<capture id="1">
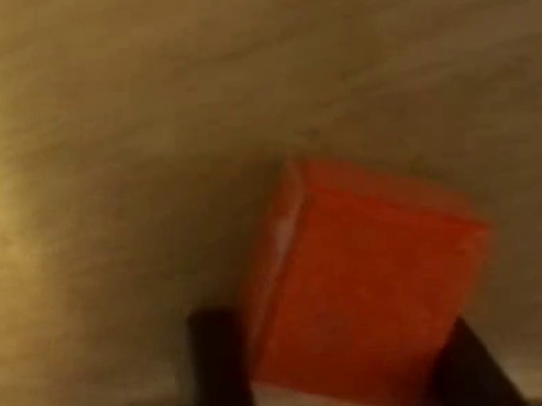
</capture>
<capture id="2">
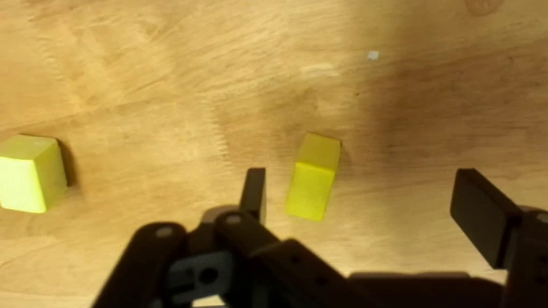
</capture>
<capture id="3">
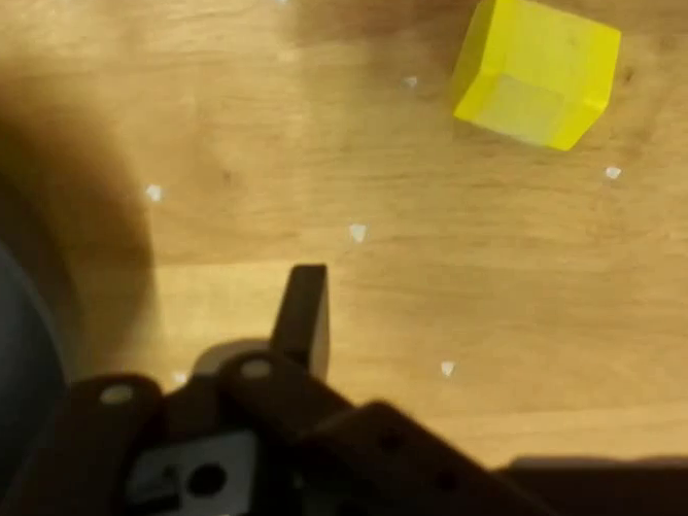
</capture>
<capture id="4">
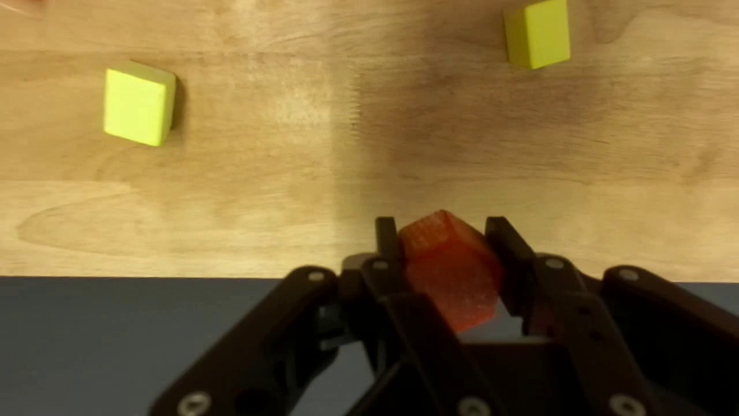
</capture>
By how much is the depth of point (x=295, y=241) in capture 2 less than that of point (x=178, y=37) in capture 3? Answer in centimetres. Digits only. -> 14.8
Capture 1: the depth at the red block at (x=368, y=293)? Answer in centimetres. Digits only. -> 14.8
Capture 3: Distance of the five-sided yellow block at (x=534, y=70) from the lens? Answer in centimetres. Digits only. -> 21.4
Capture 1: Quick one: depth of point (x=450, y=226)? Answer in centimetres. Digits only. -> 14.6
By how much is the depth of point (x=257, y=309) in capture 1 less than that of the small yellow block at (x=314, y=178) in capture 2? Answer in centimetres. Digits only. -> 2.5
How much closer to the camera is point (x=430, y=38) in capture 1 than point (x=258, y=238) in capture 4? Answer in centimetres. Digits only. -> 12.9
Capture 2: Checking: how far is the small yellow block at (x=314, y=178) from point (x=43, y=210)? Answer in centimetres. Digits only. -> 15.7
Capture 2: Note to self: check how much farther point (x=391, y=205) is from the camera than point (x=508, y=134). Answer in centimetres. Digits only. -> 2.9
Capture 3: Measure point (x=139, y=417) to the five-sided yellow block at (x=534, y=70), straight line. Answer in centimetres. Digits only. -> 15.7
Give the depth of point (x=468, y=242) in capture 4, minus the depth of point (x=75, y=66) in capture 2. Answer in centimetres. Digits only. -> -7.1
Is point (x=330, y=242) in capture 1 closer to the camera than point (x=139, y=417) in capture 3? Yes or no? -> No.
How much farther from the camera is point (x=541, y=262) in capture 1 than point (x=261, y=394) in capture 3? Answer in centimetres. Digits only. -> 5.7
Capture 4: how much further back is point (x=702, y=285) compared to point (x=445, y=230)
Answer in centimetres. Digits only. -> 14.5
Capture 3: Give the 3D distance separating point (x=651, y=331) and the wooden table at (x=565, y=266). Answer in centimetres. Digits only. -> 4.8
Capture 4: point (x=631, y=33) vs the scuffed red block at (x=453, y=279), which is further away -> point (x=631, y=33)
